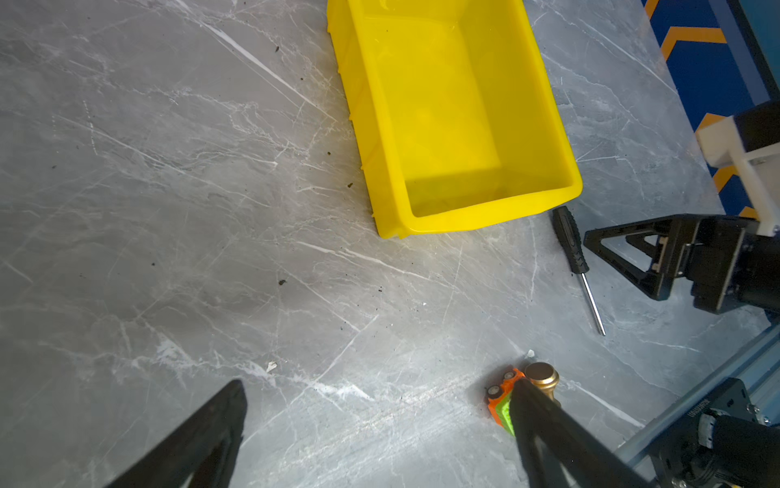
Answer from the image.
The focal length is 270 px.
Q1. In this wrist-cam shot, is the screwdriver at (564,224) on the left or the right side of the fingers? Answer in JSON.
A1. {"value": "right"}

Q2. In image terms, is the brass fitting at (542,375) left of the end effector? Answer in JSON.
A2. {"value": false}

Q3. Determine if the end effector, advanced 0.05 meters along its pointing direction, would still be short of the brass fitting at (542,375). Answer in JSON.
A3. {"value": true}

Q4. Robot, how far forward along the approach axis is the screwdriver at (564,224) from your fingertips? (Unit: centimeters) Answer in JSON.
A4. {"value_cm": 22.0}

